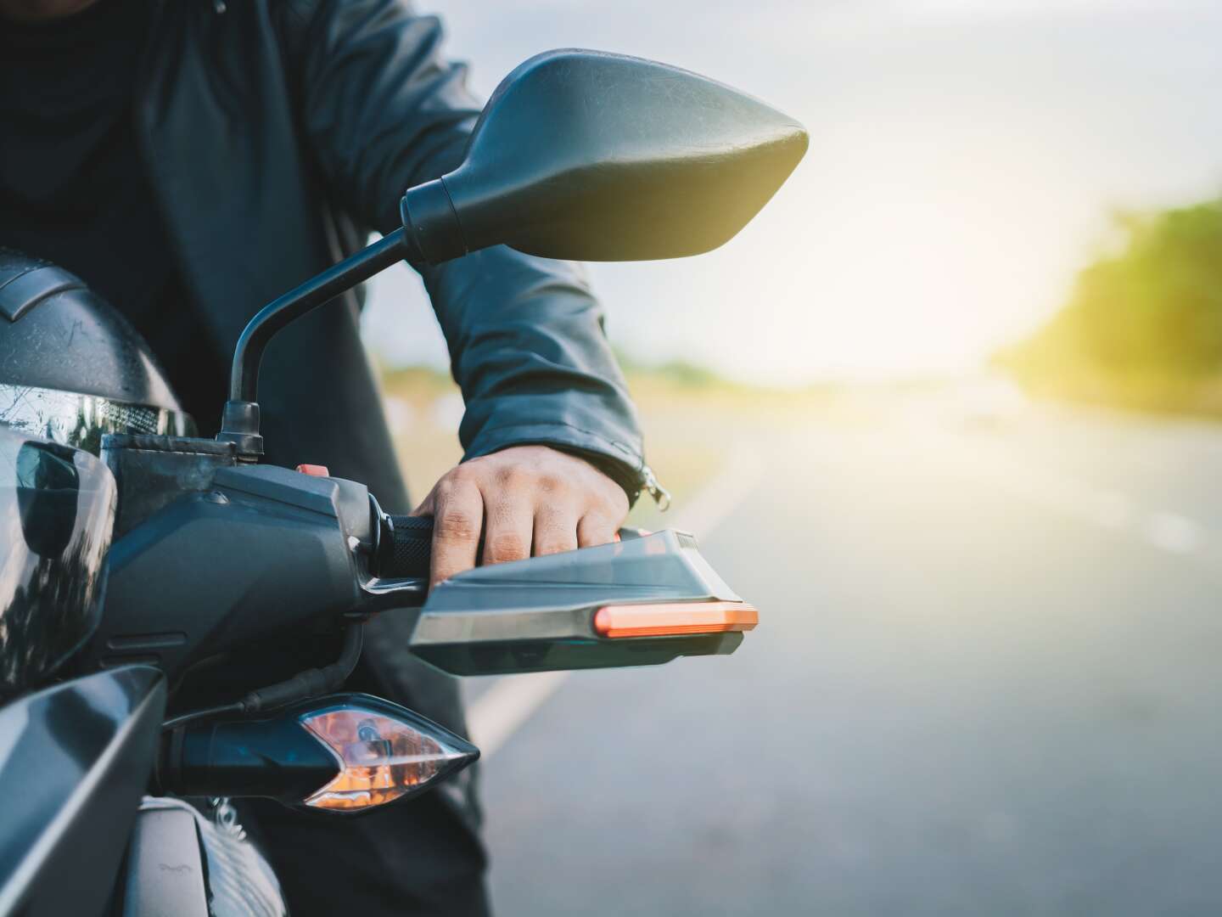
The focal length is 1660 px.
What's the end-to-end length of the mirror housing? 7.2 in
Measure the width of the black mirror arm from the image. 0.5 in
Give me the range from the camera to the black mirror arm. 30.7 in
